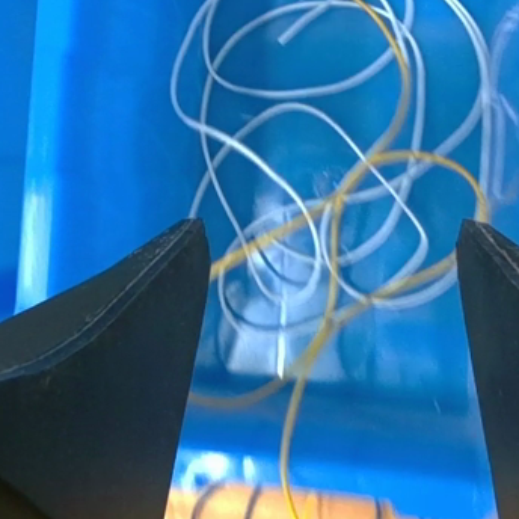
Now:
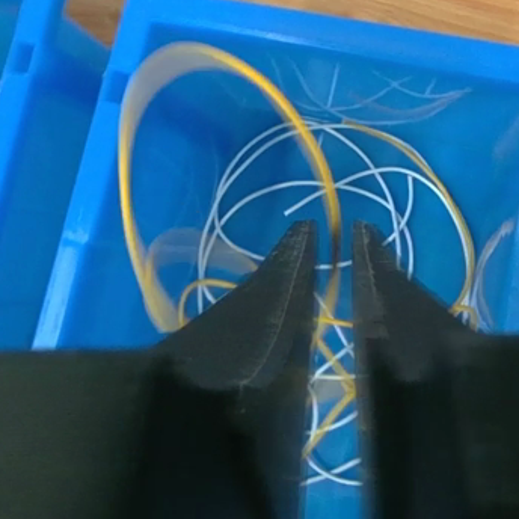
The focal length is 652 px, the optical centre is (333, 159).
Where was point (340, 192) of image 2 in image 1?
[333, 8]
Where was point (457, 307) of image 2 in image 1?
[476, 108]
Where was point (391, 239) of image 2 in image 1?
[396, 48]
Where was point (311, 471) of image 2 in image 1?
[350, 299]
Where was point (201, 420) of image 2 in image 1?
on the gripper
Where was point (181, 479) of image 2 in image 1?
on the gripper
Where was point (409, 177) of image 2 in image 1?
out of view
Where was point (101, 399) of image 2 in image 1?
on the gripper
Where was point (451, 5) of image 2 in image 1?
out of view
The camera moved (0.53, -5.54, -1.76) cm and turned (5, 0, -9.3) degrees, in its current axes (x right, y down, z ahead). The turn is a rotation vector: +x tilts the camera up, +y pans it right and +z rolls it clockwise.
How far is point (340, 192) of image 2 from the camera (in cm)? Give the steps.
Same point in image 1: (333, 8)
Lens distortion: small
With the camera's turn undone = (333, 8) rotated by (-5, 0, 9.3) degrees = (352, 69)
Disparity in y = 69 - 192 = -123 px
Pixels from centre = 69 - 159 = -90 px
Depth = (focal length * move down - pixels from centre * move ahead) / disparity = (652 * (-5.54) - (-90) * (-1.76)) / (-123) = (-3612.08 - 158.4) / (-123) = -3770.48 / (-123) = 30.7 cm
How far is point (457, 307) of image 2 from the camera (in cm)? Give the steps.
Same point in image 1: (476, 108)
Lens distortion: small
With the camera's turn undone = (476, 108) rotated by (-5, 0, 9.3) degrees = (478, 188)
Disparity in y = 188 - 307 = -119 px
Pixels from centre = 188 - 159 = 29 px
Depth = (focal length * move down - pixels from centre * move ahead) / disparity = (652 * (-5.54) - 29 * (-1.76)) / (-119) = (-3612.08 - (-51.04)) / (-119) = -3561.04 / (-119) = 29.9 cm
